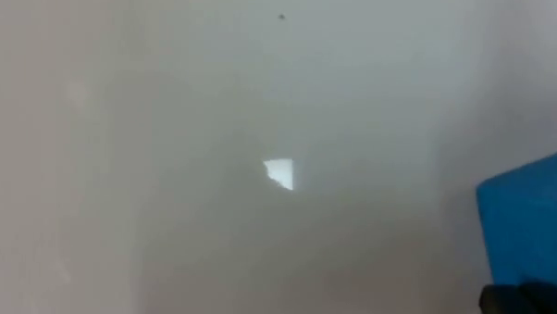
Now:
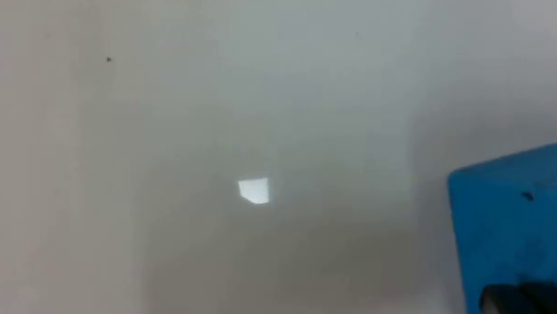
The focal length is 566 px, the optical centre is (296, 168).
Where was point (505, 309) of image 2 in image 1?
on the gripper
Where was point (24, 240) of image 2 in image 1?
[167, 196]
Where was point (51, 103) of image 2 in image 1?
[198, 61]
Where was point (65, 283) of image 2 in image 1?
[201, 242]
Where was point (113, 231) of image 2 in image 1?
[247, 192]
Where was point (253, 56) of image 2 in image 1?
[387, 23]
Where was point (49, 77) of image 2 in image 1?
[198, 35]
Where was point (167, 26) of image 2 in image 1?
out of view
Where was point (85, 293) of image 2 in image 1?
[219, 252]
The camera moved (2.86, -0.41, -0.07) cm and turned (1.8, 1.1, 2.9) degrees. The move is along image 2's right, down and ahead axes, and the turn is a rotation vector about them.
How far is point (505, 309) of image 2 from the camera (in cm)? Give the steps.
In image 1: it moves with the camera, so can't triangulate
Depth ~ 10.4 cm
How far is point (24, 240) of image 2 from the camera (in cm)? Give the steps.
In image 1: (167, 196)
Lens distortion: small
With the camera's turn undone = (167, 196) rotated by (-1.8, -1.1, -2.9) degrees = (157, 221)
Disparity in x = 157 - 24 = 133 px
Pixels from centre = 157 - 296 = -139 px
Depth = (focal length * move right - pixels from centre * move ahead) / disparity = (566 * 2.86 - (-139) * (-0.07)) / 133 = (1618.76 - 9.73) / 133 = 1609.03 / 133 = 12.1 cm
